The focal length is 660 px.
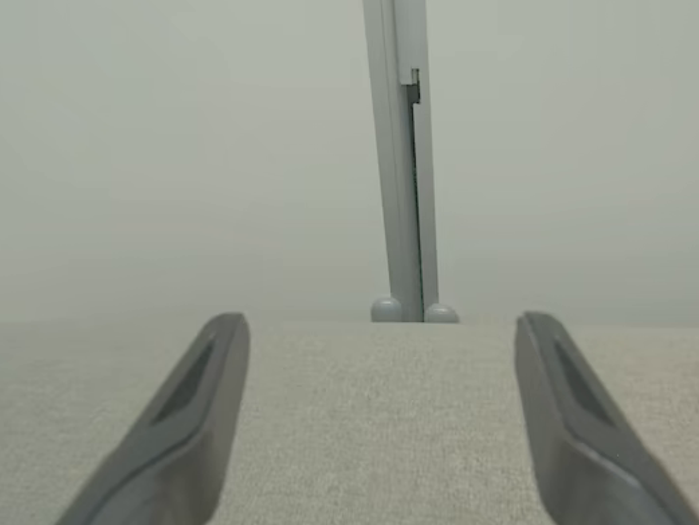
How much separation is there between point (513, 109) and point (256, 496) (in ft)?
1.585

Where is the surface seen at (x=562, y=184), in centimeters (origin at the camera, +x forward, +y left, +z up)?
(66.4, -21.6, 7.9)

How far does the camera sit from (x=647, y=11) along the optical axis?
1.910ft

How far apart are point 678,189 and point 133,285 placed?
0.651 metres

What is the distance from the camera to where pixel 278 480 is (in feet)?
0.978

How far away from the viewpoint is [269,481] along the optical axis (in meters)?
0.299

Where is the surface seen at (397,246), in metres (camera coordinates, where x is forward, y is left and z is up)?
(0.757, -0.055, 0.018)

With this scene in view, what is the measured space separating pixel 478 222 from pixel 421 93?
0.148 meters

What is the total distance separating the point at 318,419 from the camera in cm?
34.2

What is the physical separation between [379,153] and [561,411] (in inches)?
25.58

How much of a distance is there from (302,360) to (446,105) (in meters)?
0.358

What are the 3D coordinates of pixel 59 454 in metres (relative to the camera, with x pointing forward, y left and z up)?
(0.335, 0.146, -0.097)

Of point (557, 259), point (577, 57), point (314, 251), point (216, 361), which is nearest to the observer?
point (216, 361)

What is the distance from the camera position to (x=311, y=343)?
434mm

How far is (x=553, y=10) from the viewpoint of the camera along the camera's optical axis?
603 mm

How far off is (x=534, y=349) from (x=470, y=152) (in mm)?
602

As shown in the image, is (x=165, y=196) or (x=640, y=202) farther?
(x=165, y=196)

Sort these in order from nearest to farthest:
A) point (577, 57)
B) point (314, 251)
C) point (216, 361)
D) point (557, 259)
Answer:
point (216, 361), point (577, 57), point (557, 259), point (314, 251)

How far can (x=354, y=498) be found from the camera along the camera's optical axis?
0.281 m

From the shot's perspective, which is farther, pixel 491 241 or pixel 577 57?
pixel 491 241

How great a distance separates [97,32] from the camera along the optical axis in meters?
0.739

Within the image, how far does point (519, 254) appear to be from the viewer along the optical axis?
0.706 m

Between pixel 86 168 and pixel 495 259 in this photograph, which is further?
pixel 86 168
